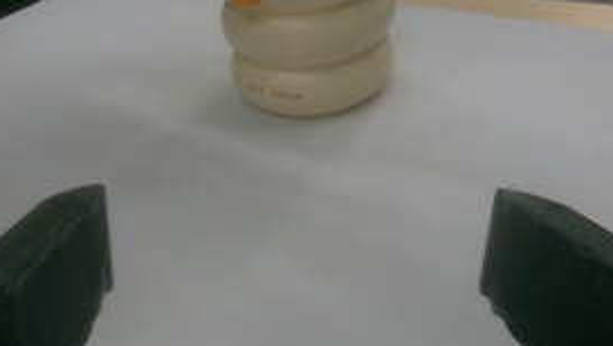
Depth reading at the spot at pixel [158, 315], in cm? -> about 19.7 cm
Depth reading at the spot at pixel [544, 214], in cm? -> about 8.9 cm
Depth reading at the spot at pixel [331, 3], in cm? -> about 25.4 cm
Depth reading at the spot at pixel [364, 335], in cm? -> about 18.7 cm
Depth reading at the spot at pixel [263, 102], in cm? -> about 29.4 cm
